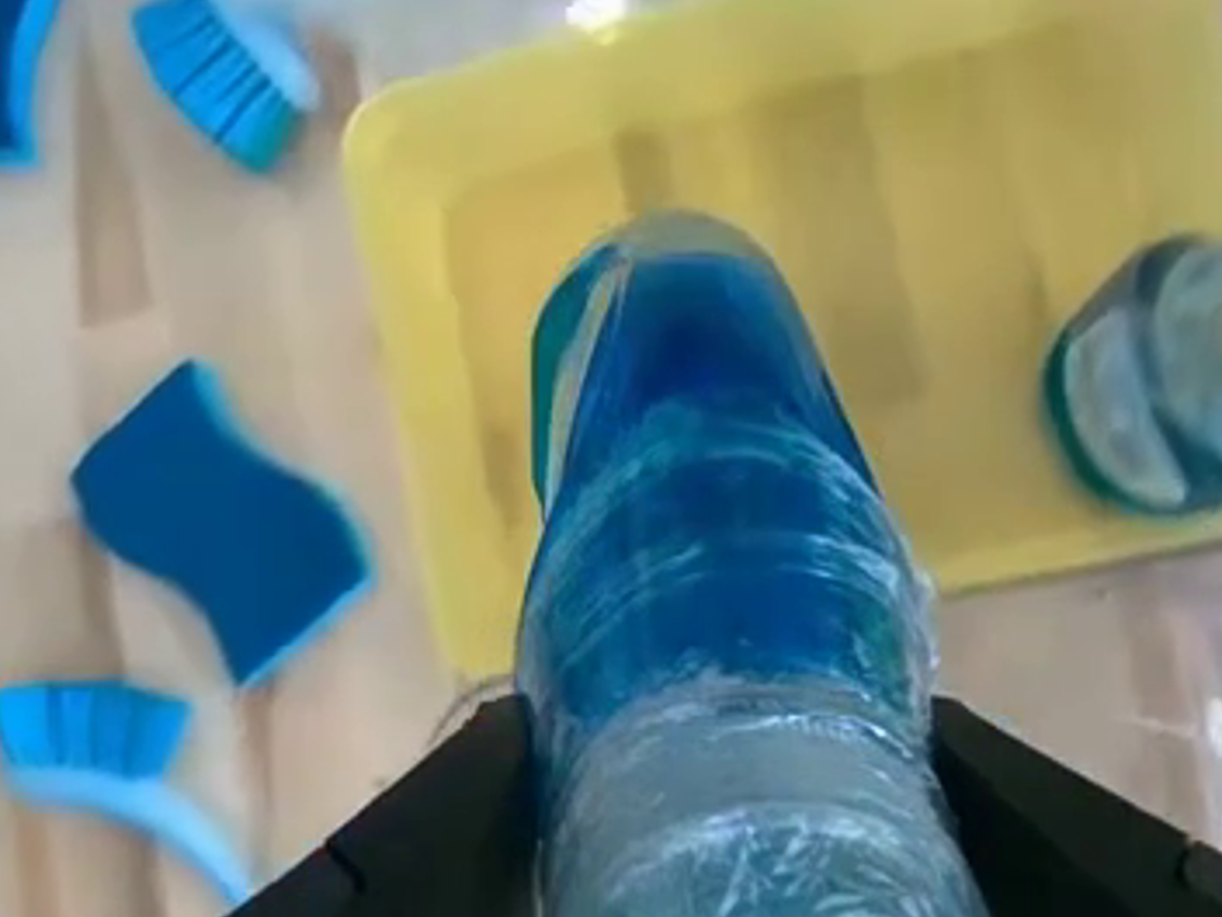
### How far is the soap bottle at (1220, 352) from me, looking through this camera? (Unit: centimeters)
about 24.6 centimeters

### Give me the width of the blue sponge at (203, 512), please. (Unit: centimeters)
about 6.0 centimeters

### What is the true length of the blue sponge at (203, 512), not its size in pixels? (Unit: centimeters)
about 10.7 centimeters

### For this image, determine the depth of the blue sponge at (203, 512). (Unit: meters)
about 0.405 meters

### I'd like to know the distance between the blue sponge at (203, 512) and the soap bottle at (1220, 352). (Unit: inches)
about 12.9 inches

